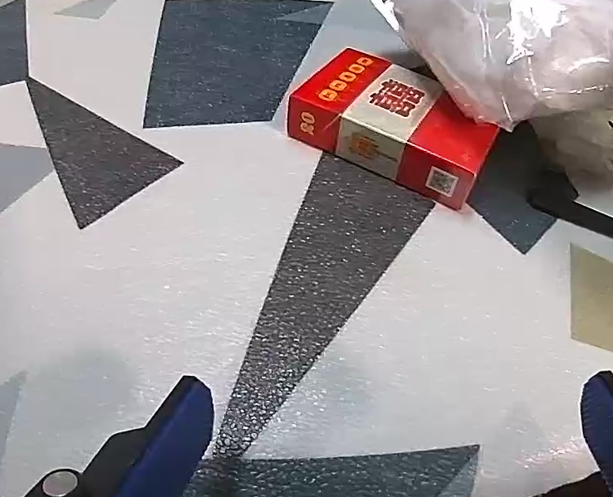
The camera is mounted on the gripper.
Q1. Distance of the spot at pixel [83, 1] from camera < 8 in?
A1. no

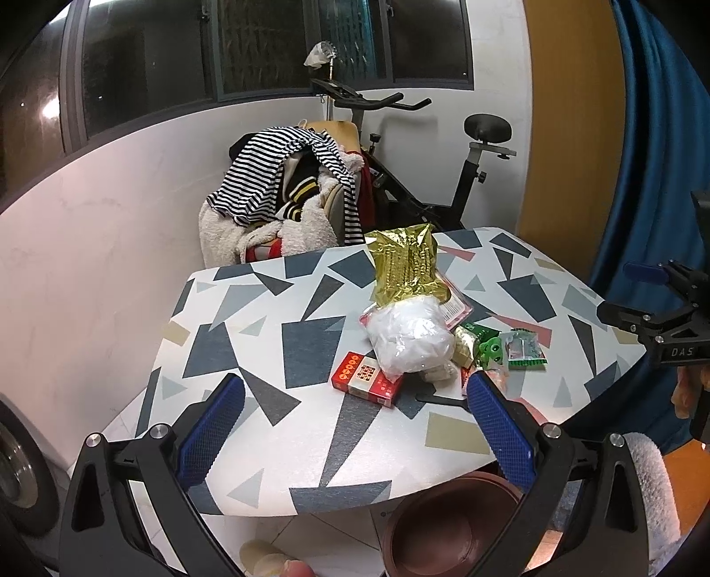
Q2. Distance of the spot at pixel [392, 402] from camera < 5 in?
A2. no

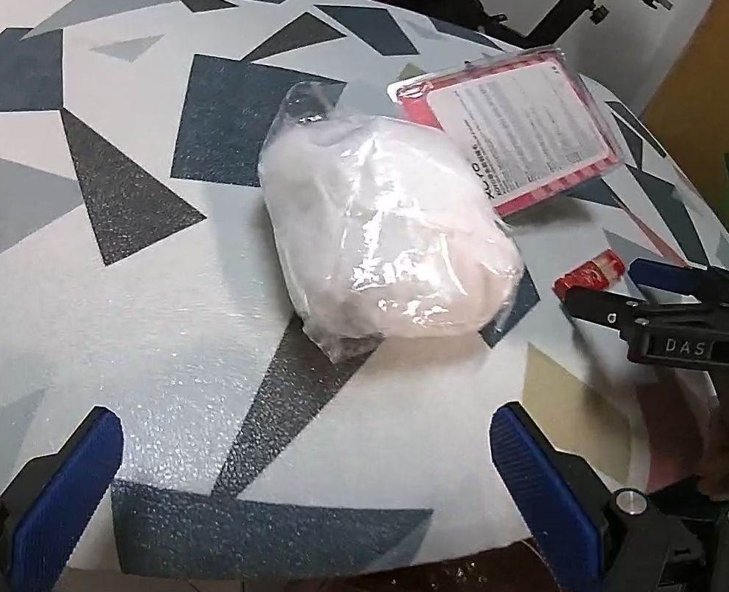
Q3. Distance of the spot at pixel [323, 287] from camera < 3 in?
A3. no

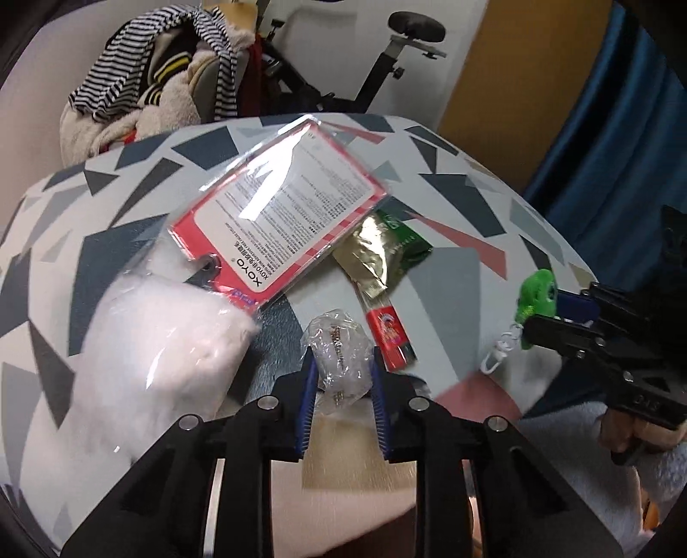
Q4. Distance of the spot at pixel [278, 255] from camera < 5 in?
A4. no

